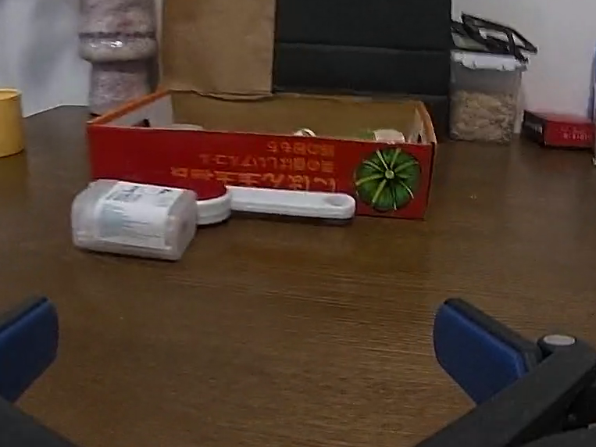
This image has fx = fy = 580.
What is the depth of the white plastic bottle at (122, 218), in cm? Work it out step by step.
Real size ≈ 9.6 cm
Endpoints: (71, 212), (196, 227)
Apparent size = √((196 − 71)² + (227 − 212)²) = 126 px
Distance from the camera = focal length × real size / apparent size = 580 × 9.6 / 126 = 44.2 cm
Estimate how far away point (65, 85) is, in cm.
109.0
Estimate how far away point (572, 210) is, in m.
0.520
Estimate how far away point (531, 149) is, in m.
0.742
